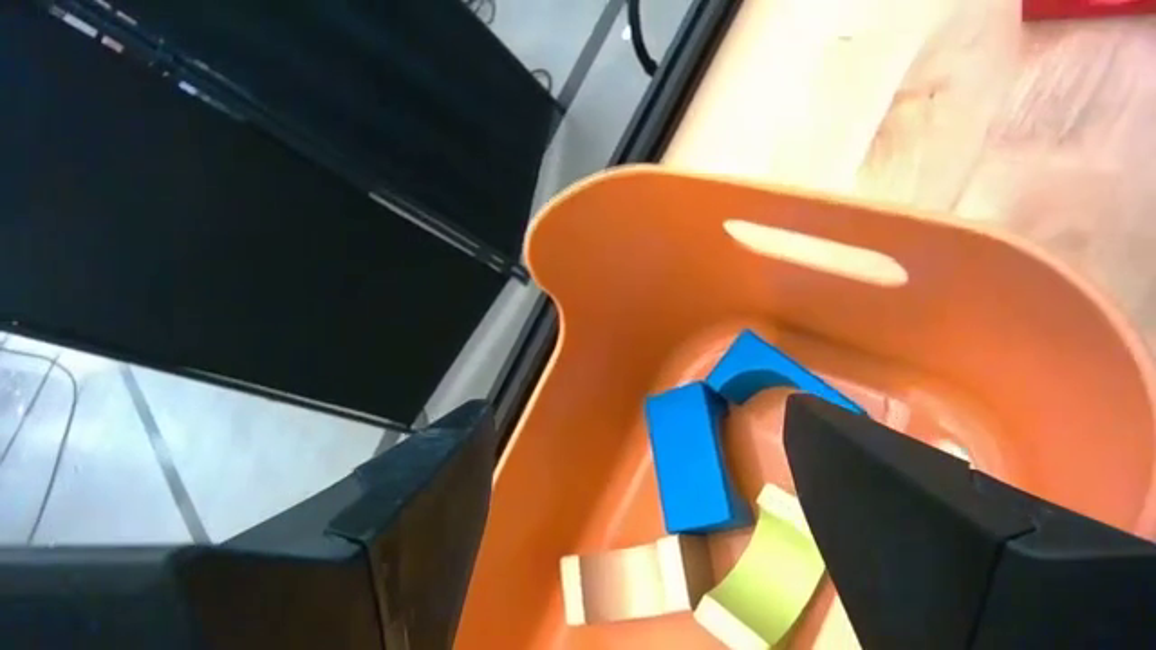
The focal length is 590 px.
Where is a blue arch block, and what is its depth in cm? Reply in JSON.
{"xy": [705, 508], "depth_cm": 23.6}
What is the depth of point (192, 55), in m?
0.96
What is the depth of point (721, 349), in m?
0.28
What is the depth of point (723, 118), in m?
0.33
